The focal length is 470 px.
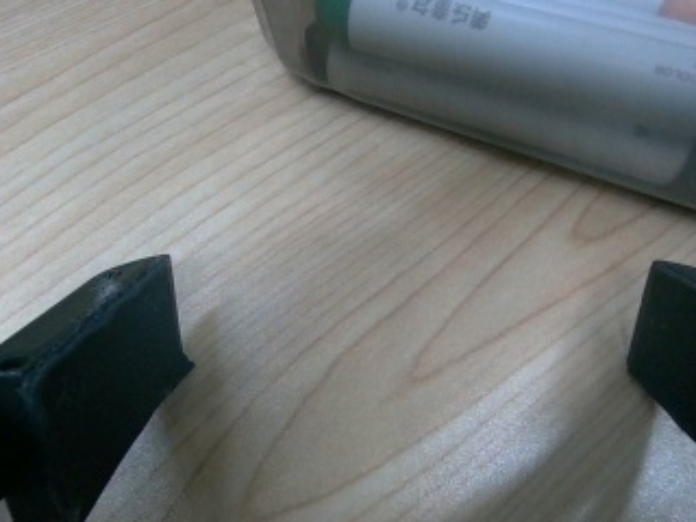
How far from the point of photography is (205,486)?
0.088m

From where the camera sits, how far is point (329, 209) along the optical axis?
11.3 cm

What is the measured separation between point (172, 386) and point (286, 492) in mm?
29

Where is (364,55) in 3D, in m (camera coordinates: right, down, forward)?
(0.004, -0.047, 0.108)

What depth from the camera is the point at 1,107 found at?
128mm

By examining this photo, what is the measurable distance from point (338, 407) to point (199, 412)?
0.028 metres

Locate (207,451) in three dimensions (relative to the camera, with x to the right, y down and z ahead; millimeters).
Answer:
(-27, 36, 91)

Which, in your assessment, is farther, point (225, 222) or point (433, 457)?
point (225, 222)

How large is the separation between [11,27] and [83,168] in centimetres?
6.1

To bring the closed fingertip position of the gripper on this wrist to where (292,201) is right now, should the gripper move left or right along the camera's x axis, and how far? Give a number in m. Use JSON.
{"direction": "left", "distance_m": 0.026}

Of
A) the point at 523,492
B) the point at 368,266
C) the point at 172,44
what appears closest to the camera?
the point at 523,492

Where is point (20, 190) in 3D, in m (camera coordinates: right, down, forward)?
(-0.080, -0.017, 0.117)

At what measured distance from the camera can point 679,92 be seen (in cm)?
8.5

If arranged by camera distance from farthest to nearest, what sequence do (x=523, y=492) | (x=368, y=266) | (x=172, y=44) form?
(x=172, y=44)
(x=368, y=266)
(x=523, y=492)

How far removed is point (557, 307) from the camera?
0.332ft

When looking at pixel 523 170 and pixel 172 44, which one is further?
pixel 172 44

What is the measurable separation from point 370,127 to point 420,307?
0.166ft

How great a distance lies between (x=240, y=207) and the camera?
113 mm

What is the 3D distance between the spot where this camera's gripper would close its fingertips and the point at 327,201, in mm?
28

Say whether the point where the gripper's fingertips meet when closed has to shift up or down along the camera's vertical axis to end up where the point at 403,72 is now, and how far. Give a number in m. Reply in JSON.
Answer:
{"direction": "up", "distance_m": 0.051}

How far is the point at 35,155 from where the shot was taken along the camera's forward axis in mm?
121

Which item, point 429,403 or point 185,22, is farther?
point 185,22

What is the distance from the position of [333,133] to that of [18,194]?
0.257 feet

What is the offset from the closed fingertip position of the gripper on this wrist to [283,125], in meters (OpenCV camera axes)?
(-0.029, -0.043, 0.010)

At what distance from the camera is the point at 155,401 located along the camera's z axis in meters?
0.079

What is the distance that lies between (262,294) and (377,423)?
0.120ft

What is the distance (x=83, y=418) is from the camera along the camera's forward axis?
0.063 meters
